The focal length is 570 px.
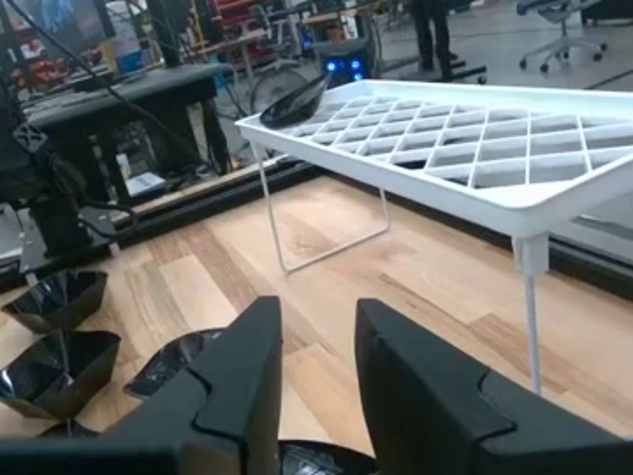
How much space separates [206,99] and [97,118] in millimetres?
240

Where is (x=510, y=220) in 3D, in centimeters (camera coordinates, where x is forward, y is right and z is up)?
(22.7, 7.4, 0.7)

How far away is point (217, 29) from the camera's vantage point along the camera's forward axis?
3.970 meters

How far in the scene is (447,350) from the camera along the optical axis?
8.3 cm

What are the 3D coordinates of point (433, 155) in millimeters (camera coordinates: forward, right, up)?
(326, 65, 46)

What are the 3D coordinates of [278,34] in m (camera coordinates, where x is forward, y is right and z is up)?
(4.068, -0.279, 1.467)

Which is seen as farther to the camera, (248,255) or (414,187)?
(248,255)

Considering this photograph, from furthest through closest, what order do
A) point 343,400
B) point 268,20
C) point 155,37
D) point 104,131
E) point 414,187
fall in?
point 268,20 → point 155,37 → point 104,131 → point 343,400 → point 414,187

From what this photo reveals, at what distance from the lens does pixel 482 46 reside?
469.6cm

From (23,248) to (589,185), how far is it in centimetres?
66.0

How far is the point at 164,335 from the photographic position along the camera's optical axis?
1.618 feet

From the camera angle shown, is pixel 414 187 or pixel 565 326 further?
pixel 565 326

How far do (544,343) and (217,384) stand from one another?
367 millimetres

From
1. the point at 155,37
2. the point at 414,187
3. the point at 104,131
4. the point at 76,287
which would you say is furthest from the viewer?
the point at 155,37

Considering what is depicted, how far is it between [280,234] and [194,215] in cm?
15.3

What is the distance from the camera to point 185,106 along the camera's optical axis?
1210mm

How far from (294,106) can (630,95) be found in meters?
0.261

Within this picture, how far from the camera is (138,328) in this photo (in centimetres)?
51.4

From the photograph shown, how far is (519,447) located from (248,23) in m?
4.259

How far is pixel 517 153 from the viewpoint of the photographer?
0.999 feet

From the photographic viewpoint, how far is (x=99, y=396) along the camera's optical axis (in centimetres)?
42.8

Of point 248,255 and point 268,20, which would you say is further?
point 268,20

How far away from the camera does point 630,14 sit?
4.575 meters
